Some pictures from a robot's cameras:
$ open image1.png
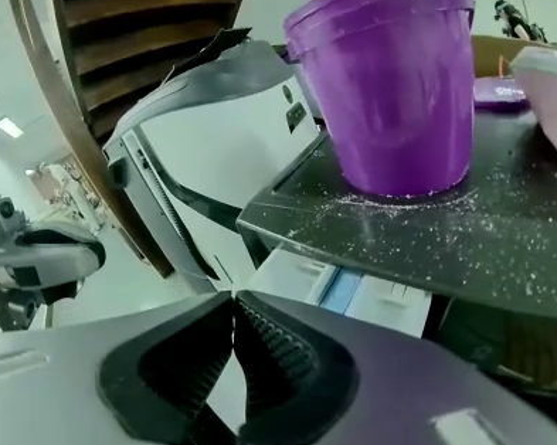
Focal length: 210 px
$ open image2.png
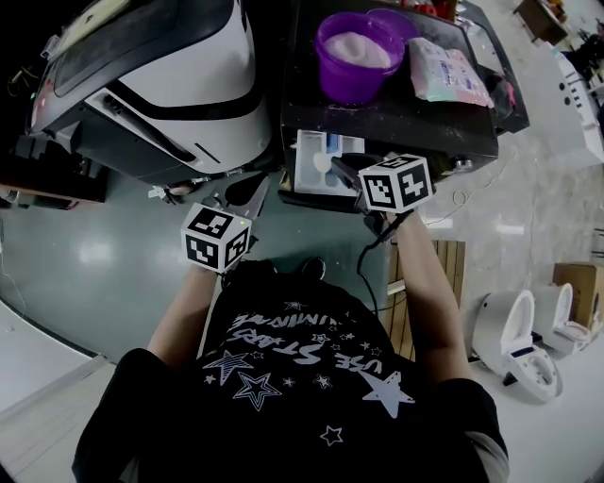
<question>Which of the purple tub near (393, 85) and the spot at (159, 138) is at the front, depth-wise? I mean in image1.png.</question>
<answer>The purple tub near (393, 85)</answer>
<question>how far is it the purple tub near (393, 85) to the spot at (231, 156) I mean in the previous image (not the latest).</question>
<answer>About 356 mm</answer>
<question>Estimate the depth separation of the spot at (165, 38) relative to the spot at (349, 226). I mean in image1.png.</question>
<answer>About 722 mm</answer>
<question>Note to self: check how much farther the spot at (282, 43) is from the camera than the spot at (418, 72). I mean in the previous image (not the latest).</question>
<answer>About 1072 mm</answer>
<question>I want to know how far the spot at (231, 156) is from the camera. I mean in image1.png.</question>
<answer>About 425 mm</answer>
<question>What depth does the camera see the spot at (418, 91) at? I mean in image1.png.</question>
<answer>About 116 mm</answer>
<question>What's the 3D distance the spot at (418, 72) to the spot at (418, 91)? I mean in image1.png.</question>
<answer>About 12 mm</answer>
